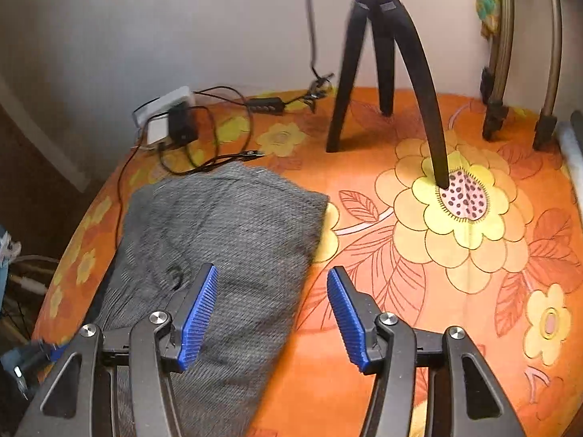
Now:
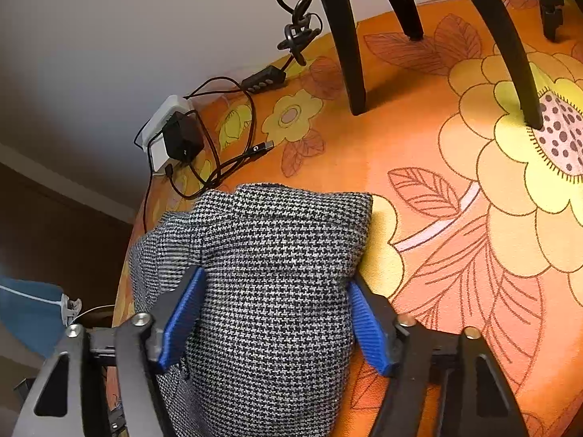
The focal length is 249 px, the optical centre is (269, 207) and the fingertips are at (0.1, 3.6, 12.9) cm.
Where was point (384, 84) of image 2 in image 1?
[354, 138]
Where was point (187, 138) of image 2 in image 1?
[190, 126]
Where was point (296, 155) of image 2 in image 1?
[279, 166]
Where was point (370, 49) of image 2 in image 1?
[352, 111]
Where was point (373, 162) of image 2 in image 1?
[331, 183]
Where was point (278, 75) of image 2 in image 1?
[280, 106]
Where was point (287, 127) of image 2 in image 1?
[277, 145]
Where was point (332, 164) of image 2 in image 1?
[303, 178]
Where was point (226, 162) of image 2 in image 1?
[221, 156]
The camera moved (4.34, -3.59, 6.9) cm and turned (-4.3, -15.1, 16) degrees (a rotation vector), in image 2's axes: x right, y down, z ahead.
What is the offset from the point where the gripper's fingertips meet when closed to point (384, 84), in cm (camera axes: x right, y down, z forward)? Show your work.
Match in image 1: (354, 138)
Lens distortion: too large to triangulate
Estimated depth ~ 15.0 cm
Right of the camera ~ 8.4 cm
Down from the camera ~ -9.0 cm
Offset = (right, down, depth) - fingertips = (8.4, -9.0, 15.0) - (0.1, 3.6, 12.9) = (8.3, -12.6, 2.1) cm
Between the fingers? no
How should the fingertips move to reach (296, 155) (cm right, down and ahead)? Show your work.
Match in image 1: (279, 166)
Lens distortion: small
Without the rotation = (279, 166) rotated by (4.3, 15.1, -16) degrees = (331, 134)
Shift in x = 331 - 296 = 35 px
Pixels from centre = 331 - 269 = 62 px
Depth = (focal length * move right - pixels from centre * move ahead) / shift = (249 * 4.34 - 62 * 6.9) / 35 = (1080.66 - 427.8) / 35 = 652.86 / 35 = 18.7 cm
Right of the camera = (x - centre x) * depth / focal length = (296 - 269) * 18.7 / 249 = 2.0 cm
Down from the camera = (y - centre y) * depth / focal length = (155 - 207) * 18.7 / 249 = -3.9 cm
Offset = (right, down, depth) - fingertips = (2.0, -3.9, 18.7) - (0.1, 3.6, 12.9) = (1.9, -7.5, 5.8) cm
Between the fingers? no
